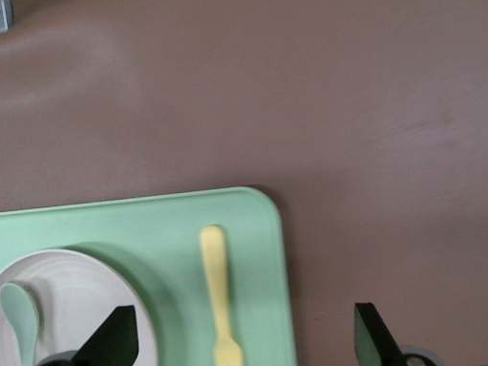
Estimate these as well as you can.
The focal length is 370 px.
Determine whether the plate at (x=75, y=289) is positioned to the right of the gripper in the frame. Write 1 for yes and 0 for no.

0

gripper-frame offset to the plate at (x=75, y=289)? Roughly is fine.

left: 7 inches, down: 3 inches, forward: 8 inches

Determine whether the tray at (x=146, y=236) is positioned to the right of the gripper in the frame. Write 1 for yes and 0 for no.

0

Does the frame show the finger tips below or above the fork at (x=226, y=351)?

above

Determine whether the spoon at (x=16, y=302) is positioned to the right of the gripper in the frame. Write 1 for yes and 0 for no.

0

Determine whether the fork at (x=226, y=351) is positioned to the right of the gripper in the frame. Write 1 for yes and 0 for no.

0

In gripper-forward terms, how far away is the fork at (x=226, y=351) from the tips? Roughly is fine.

6 inches

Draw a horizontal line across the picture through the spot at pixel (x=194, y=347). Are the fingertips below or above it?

above

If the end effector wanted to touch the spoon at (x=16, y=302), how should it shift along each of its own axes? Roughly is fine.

left: 10 inches, down: 4 inches, forward: 8 inches

